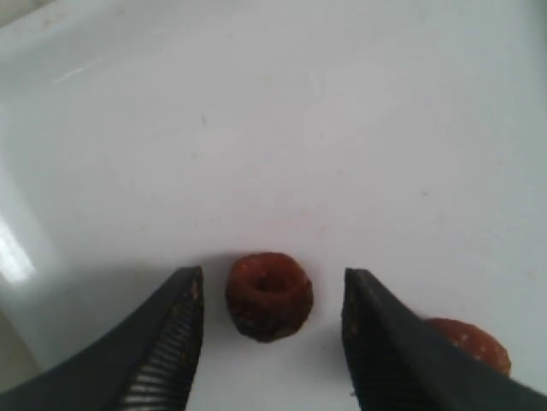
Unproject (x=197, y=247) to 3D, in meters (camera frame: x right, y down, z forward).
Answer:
(-0.022, 0.018, 0.125)

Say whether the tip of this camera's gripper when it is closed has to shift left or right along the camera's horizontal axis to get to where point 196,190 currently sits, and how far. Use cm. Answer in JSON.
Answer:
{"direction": "left", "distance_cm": 2.3}

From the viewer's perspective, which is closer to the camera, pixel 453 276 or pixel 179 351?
pixel 179 351

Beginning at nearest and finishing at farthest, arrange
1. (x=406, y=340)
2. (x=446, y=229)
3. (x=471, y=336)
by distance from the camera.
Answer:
(x=406, y=340) → (x=471, y=336) → (x=446, y=229)

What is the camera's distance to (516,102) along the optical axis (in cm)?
11.7

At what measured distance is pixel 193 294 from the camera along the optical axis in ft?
0.359

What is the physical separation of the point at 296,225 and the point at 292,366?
0.047 meters

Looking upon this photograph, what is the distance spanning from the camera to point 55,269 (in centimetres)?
12.5

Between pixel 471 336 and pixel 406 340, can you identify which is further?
pixel 471 336

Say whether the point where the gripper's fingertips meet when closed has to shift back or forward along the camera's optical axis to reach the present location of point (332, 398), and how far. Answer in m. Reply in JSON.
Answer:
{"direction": "forward", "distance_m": 0.020}

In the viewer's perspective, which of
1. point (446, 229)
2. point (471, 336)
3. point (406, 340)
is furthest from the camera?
point (446, 229)

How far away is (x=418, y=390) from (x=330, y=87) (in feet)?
0.244

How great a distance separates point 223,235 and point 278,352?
0.043 m

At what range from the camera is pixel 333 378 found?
0.451 ft

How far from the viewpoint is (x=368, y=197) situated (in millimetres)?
122

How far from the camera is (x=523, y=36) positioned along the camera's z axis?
0.369 ft

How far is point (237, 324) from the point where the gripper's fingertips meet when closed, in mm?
13

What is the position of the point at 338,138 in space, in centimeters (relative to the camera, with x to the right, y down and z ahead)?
(1.9, -1.3, 11.8)

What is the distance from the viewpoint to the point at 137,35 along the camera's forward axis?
11.0 cm

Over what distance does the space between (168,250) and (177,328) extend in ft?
0.110

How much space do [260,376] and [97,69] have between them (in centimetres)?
10.4

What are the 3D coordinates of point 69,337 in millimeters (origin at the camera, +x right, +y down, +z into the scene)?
(-62, 46, 130)

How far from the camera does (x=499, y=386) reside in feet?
0.203

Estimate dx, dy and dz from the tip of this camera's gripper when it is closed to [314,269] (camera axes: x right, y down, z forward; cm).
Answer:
(1.1, -0.7, 0.8)

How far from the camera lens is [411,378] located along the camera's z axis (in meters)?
0.079

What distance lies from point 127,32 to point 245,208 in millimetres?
56

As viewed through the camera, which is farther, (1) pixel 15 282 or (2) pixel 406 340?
(1) pixel 15 282
